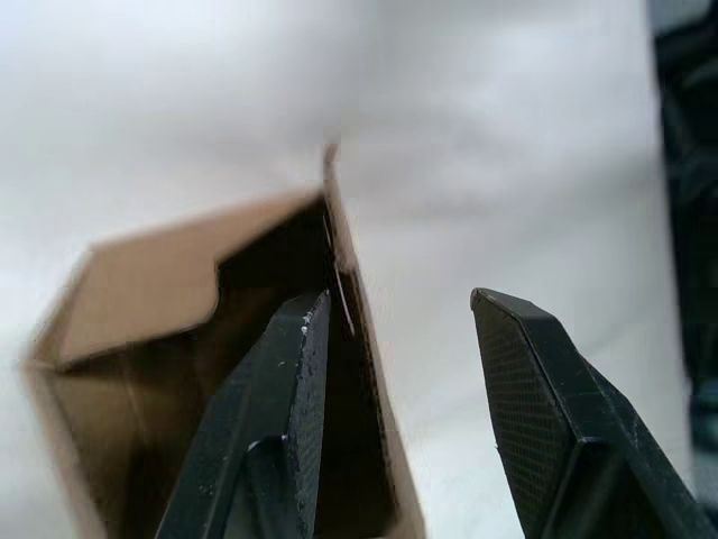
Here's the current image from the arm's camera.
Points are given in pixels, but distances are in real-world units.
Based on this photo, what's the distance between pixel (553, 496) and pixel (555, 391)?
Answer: 1.5 centimetres.
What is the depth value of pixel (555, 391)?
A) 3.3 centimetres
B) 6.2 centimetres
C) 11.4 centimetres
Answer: B) 6.2 centimetres
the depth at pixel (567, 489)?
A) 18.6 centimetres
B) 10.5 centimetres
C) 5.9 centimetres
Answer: C) 5.9 centimetres
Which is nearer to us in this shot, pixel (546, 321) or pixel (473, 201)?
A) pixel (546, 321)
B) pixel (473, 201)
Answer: A) pixel (546, 321)
